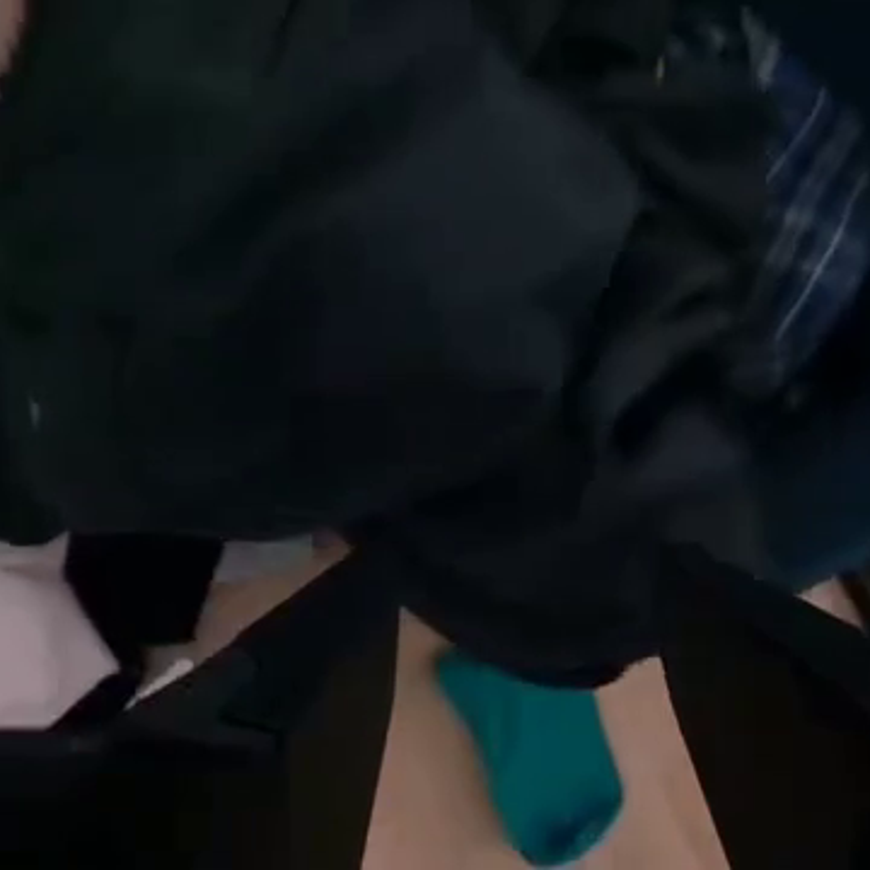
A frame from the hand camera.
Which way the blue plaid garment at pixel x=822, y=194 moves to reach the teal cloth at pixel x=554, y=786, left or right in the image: left.
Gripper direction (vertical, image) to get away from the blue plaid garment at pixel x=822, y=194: down.
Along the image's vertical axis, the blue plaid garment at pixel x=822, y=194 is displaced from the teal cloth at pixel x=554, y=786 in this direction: up.
